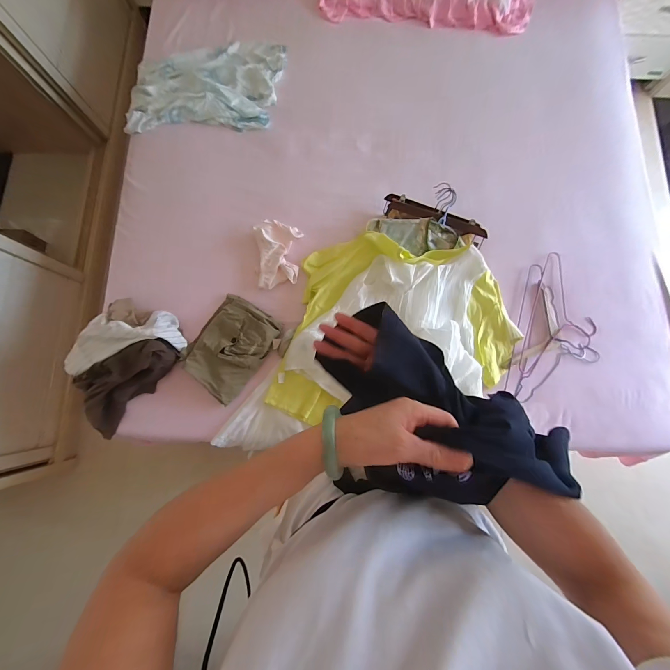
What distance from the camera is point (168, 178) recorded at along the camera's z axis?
1043 millimetres

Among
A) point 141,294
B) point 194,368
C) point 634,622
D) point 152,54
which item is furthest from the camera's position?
point 152,54

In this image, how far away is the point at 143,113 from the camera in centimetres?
105.1

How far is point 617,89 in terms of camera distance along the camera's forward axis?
1.017 metres

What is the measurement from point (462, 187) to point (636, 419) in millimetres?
888

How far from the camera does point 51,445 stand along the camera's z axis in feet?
3.969

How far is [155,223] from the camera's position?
3.395 feet

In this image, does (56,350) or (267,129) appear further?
(56,350)

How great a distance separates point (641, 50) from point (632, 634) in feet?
7.406

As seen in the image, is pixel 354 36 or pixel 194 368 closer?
pixel 194 368

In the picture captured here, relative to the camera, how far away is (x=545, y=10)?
1.115 metres

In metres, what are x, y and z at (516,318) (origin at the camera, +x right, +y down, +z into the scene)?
(0.555, -0.051, 0.932)

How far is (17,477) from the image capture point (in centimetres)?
112.7

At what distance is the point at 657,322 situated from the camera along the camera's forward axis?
92.7 cm

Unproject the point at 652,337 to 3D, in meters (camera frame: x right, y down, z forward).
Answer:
(0.963, 0.007, 0.926)

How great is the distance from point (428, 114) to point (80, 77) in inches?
58.13

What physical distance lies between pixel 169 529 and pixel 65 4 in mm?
1988

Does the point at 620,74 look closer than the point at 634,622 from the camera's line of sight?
No

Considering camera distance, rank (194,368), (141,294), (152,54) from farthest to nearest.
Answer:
1. (152,54)
2. (141,294)
3. (194,368)

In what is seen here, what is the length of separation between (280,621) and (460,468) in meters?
0.171

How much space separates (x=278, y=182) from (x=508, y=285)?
0.826 meters

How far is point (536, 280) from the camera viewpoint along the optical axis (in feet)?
3.094

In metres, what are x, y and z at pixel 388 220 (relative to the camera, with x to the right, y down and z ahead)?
(0.161, -0.343, 0.911)
